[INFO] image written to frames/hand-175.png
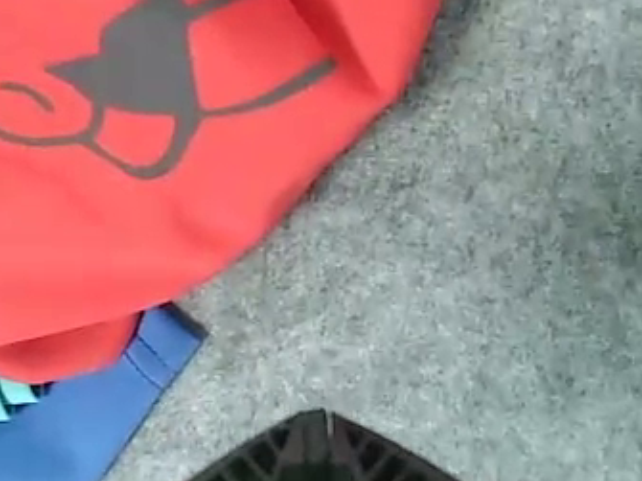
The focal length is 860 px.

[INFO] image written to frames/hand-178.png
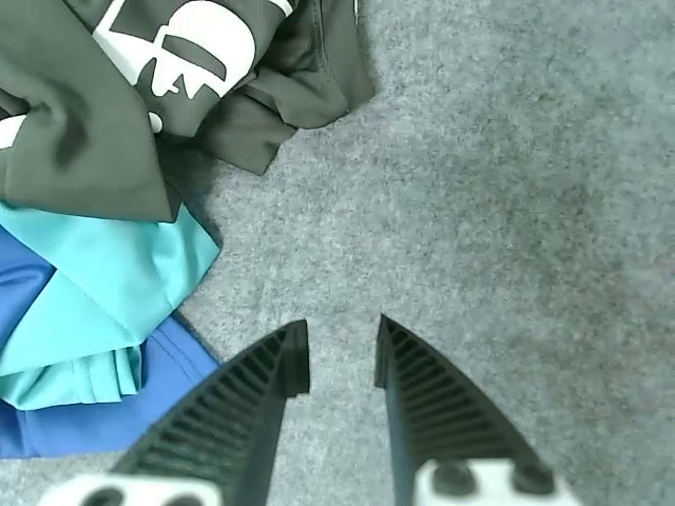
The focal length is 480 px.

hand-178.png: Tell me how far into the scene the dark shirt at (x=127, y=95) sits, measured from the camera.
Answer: ~7.4 inches
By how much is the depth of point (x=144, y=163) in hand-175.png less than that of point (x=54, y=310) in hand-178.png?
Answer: 1.4 inches
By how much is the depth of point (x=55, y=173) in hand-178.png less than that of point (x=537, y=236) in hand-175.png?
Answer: 1.3 inches
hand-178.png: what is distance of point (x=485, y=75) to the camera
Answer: ~9.3 inches
